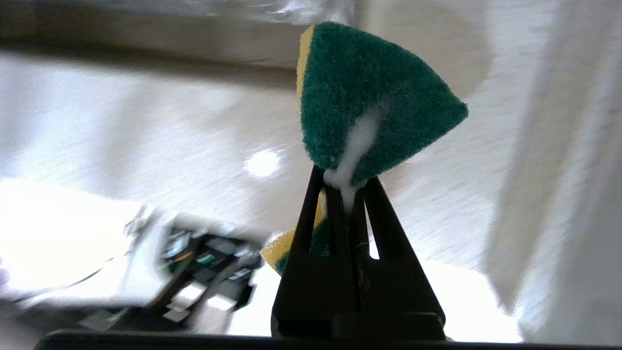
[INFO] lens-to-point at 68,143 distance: 21.5 cm
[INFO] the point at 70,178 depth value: 22.3 cm
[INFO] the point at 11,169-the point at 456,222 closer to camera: The point at 456,222
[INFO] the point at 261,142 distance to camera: 19.6 cm
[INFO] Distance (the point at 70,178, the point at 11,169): 4.8 cm
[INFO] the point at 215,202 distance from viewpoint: 21.1 cm
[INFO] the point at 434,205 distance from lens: 18.9 cm
